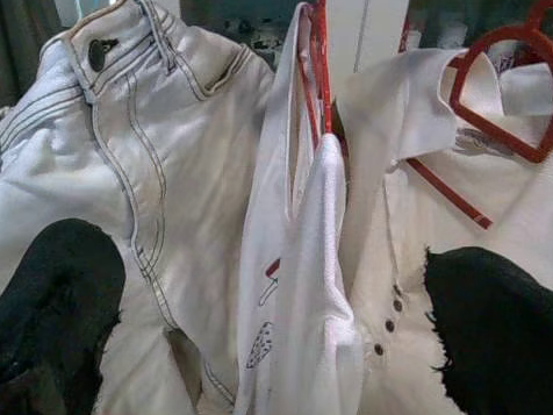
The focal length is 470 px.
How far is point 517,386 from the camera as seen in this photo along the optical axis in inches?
3.04

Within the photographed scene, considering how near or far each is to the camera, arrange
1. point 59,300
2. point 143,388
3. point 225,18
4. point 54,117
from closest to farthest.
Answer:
point 59,300 < point 54,117 < point 143,388 < point 225,18

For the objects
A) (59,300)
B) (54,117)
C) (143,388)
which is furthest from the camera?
(143,388)

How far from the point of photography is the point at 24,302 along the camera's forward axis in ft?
0.22

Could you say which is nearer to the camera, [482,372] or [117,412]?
[482,372]

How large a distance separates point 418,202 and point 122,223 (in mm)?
186

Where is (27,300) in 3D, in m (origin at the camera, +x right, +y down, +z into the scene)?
(-0.038, 0.014, 0.067)

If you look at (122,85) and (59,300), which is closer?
(59,300)

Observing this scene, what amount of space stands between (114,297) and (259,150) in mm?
288

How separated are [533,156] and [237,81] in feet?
0.68

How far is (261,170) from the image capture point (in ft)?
1.19

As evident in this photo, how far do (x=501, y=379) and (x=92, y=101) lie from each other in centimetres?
22.8

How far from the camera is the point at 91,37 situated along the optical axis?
0.783 feet

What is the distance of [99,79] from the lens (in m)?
0.25

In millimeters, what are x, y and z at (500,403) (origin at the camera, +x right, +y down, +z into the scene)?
(38, 33, 81)

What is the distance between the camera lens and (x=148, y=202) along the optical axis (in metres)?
0.28

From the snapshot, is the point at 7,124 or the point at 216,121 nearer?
the point at 7,124

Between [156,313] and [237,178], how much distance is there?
0.12 m

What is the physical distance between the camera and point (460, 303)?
9.2 cm

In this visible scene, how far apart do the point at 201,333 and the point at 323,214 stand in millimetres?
229

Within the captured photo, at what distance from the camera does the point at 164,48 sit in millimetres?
281

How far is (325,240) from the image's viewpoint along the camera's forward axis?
16.9 cm

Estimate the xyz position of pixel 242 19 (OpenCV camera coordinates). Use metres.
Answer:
(-0.072, -0.380, 0.944)
